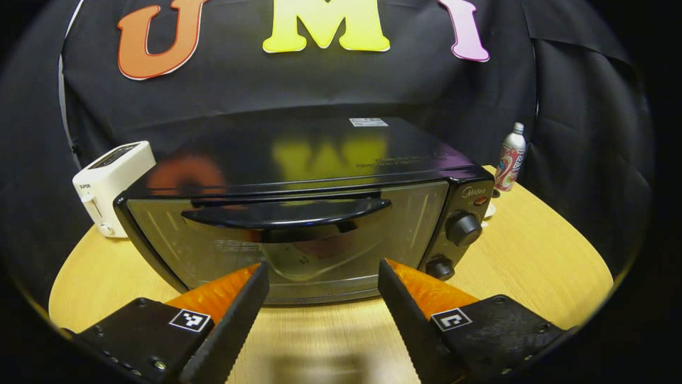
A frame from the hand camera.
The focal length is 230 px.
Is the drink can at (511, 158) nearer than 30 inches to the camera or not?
yes
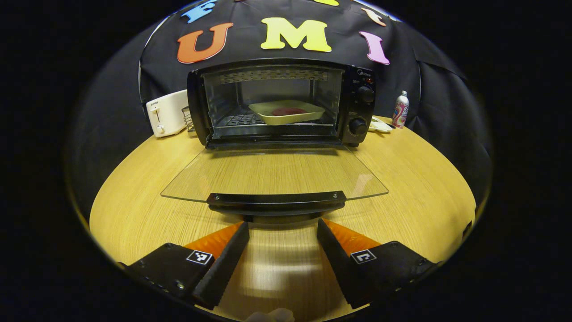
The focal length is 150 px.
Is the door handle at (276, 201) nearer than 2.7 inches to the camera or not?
no
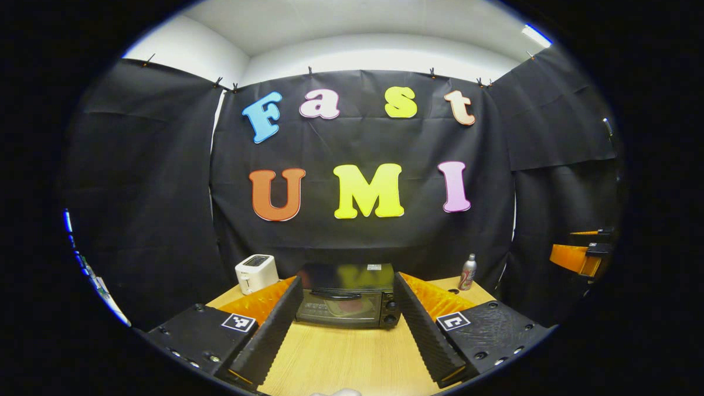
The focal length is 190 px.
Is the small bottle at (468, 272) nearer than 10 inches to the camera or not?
no
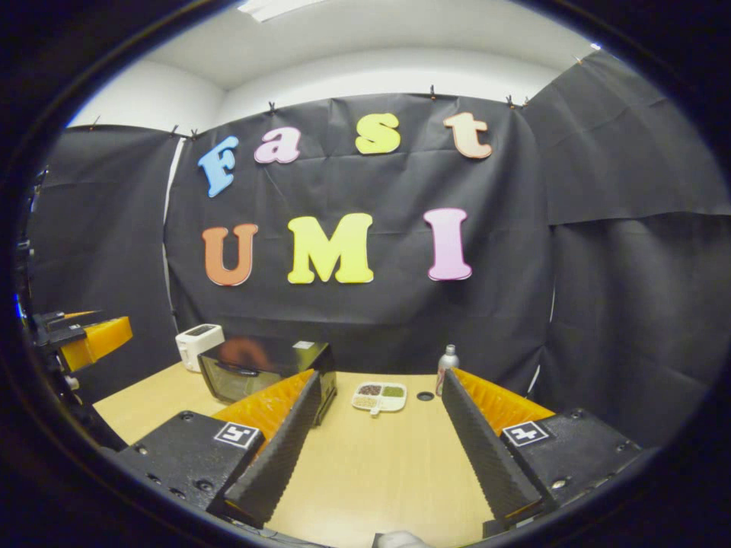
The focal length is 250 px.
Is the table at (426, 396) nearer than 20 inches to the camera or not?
no
